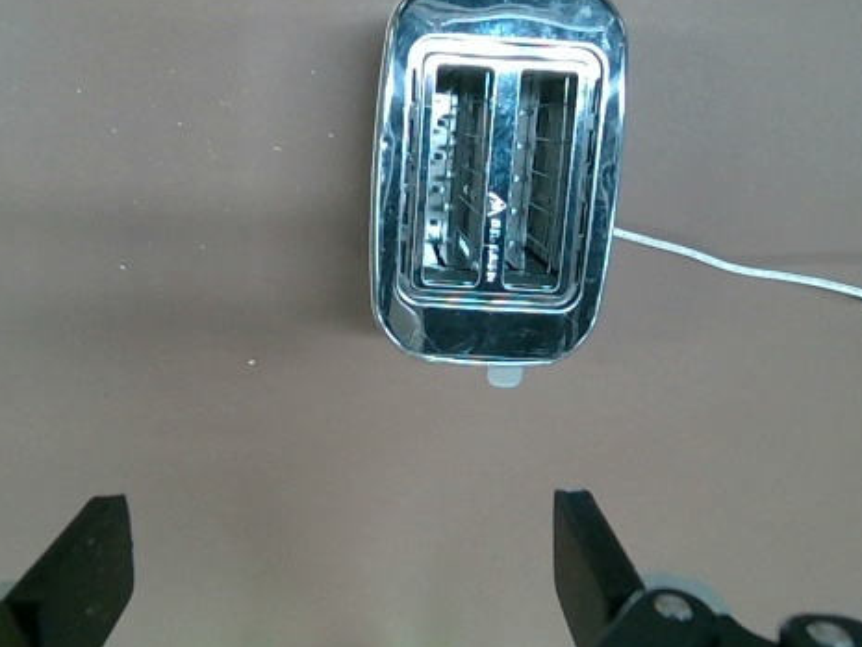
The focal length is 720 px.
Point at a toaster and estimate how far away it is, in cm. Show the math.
Position in the image: (501, 190)
Edges: (374, 160), (618, 177)
Size in pixels = sqrt((618 - 374)^2 + (177 - 160)^2) = 245 px
Physical size: about 15.4 cm
Depth = focal length * physical size / size in pixels = 720 * 15.4 / 245 = 45.3 cm
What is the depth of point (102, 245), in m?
0.629
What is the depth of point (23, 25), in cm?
59.7
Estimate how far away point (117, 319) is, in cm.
64.1
